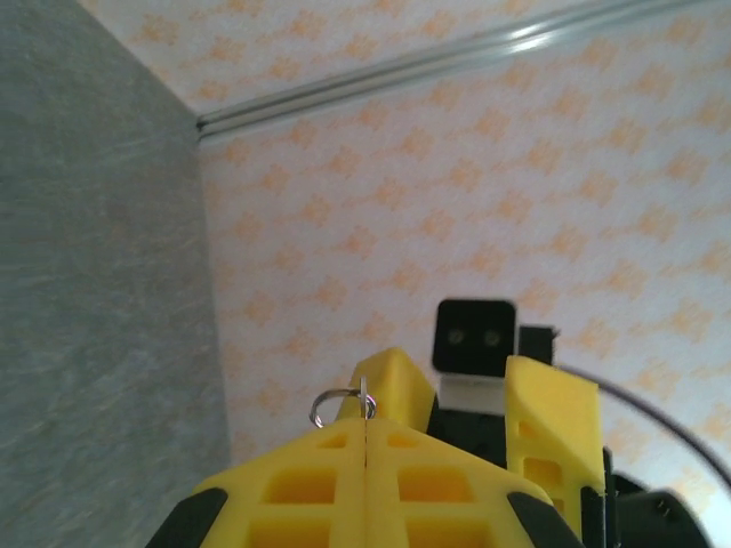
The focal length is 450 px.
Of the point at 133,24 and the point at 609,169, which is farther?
the point at 609,169

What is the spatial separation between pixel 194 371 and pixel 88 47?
15.60 inches

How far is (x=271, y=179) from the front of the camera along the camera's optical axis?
2.544 ft

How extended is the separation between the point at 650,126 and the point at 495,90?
23.8cm

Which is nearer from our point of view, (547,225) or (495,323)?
(495,323)

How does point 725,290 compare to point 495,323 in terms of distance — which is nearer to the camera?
point 495,323

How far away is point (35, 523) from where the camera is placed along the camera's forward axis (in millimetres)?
324

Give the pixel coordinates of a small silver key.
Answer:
(364, 402)

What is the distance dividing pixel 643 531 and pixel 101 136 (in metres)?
0.569

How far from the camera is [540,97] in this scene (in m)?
0.712

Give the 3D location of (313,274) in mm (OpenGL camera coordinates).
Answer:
(-75, 1, -732)

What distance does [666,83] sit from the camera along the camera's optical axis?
678mm

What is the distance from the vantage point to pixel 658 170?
66.2cm

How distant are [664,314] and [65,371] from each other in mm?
725

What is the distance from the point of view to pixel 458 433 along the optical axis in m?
0.199

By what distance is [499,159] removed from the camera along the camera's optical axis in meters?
0.709

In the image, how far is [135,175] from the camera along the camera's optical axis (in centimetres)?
53.3

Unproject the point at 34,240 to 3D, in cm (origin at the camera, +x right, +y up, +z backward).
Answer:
(-27.3, 2.9, -37.4)
